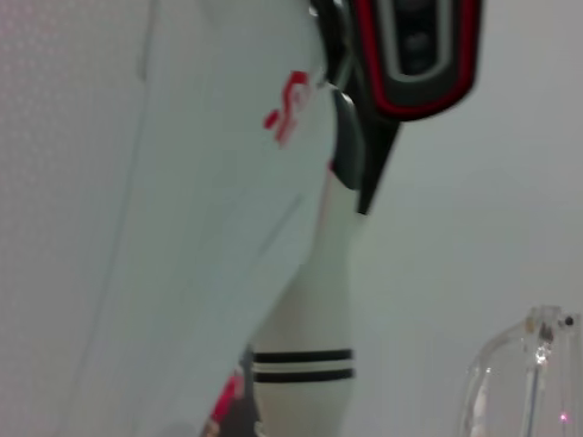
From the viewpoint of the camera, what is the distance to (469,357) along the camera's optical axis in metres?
0.77

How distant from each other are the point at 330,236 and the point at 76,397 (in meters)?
0.27

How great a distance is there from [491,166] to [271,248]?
571 mm

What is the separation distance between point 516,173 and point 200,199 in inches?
26.13

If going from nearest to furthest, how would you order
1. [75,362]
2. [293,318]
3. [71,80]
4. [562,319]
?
[71,80] → [75,362] → [293,318] → [562,319]

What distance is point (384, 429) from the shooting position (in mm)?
756

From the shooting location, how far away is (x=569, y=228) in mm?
795

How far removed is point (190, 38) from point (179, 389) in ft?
0.46

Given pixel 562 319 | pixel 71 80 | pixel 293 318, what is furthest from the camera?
pixel 562 319

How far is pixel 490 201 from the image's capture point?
81.9 cm

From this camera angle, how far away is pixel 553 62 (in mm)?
862

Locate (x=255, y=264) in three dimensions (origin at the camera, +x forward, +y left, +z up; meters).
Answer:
(0.306, 0.015, -0.020)

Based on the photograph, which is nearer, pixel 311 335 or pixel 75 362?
pixel 75 362

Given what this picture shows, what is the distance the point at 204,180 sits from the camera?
226 millimetres

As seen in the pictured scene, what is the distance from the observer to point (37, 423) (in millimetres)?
195

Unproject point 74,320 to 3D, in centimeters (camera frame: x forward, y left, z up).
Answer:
(19.4, 5.8, -2.8)

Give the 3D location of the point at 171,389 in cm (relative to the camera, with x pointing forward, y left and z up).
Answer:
(26.9, 4.5, -6.4)

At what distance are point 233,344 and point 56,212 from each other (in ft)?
0.54

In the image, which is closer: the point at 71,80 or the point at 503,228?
the point at 71,80

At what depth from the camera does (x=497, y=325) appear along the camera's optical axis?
77.1 cm

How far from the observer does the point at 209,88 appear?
0.689 feet

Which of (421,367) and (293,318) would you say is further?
(421,367)

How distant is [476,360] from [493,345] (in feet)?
0.08
